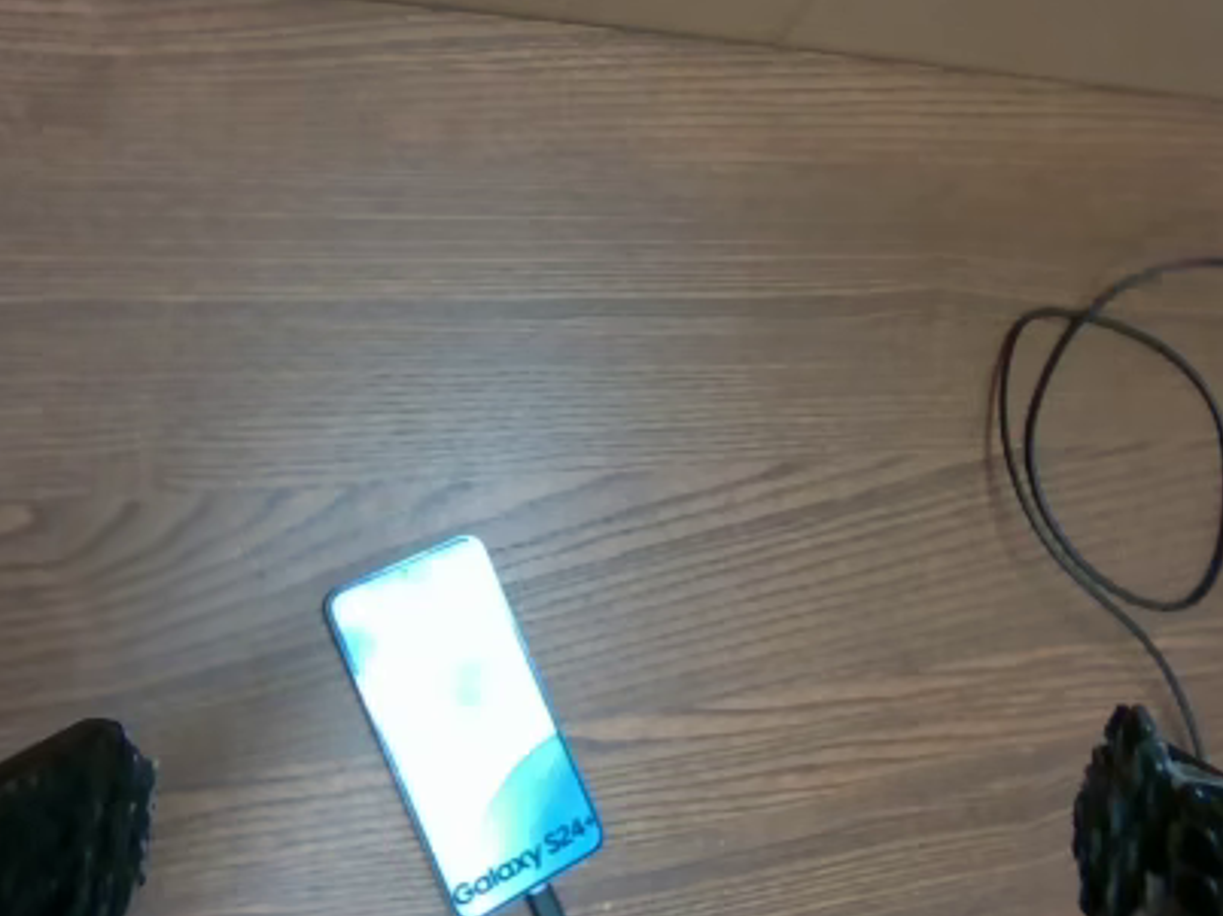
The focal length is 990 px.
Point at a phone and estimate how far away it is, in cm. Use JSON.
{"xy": [421, 619], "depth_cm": 44.9}
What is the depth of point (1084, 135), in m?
0.69
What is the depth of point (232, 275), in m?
0.46
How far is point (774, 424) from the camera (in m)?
0.55
